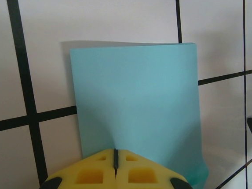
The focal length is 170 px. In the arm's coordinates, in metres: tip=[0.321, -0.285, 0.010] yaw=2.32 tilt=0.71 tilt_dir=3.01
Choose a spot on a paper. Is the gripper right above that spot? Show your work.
Paper: at (136, 102)
Spot straight below the gripper: (113, 156)
Error right in the picture ≈ 0.015 m
Error up in the picture ≈ 0.030 m
Picture right, in the arm's axes = (cos(yaw), sin(yaw)) = (cos(2.32), sin(2.32)) = (-0.681, 0.732)
Picture up, in the arm's axes = (-sin(yaw), cos(yaw)) = (-0.732, -0.681)
Move = error right × picture right + error up × picture up = 0.015 × (-0.681, 0.732) + 0.030 × (-0.732, -0.681) = (-0.032, -0.009) m
Goal = tip + move = (0.321, -0.285) + (-0.032, -0.009) = (0.289, -0.294) m
Length of the move = √((-0.032)² + (-0.009)²) = 0.033 m
Lined up (within 0.02 m)? 0.033 ≥ 0.02, so no
